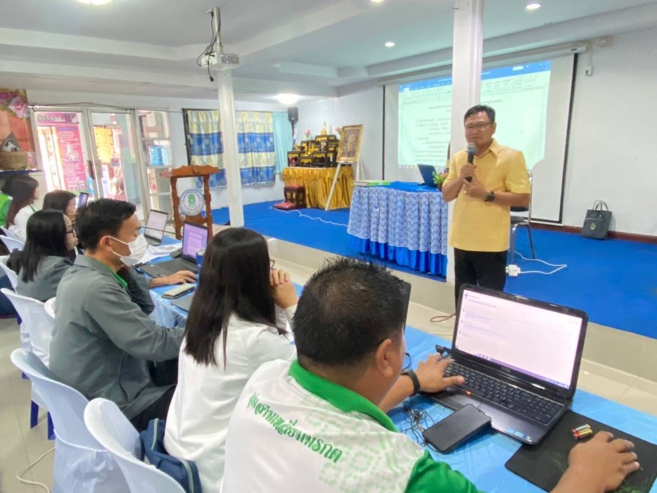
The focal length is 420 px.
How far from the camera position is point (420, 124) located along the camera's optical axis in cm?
671

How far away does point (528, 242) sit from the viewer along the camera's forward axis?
16.1 feet

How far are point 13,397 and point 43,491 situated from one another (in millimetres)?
921

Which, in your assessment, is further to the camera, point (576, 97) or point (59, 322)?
point (576, 97)

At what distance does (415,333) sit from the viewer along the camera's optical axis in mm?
1541

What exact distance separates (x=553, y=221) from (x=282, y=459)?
5.76m

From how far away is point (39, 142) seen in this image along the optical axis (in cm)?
606

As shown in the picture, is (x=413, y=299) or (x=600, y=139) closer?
(x=413, y=299)

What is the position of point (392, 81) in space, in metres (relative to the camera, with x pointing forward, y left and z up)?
(7.04, -1.07, 2.77)

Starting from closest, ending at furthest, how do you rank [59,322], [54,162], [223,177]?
[59,322], [54,162], [223,177]

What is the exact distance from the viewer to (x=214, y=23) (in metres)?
4.12

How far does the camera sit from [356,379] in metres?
0.70

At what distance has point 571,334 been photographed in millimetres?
1031

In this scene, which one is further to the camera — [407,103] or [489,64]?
[407,103]

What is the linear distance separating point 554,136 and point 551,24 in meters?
1.29

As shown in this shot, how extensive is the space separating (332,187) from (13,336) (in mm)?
5229

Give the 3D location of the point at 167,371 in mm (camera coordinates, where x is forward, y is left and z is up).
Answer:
(1836, 704, -544)

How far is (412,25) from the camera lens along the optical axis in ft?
14.7

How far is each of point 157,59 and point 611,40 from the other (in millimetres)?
5233

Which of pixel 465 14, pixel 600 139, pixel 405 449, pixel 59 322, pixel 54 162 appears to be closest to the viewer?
pixel 405 449

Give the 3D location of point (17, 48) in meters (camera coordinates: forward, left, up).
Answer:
(4.27, 3.16, 2.01)

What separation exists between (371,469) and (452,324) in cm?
262

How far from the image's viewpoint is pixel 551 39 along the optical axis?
15.6 ft
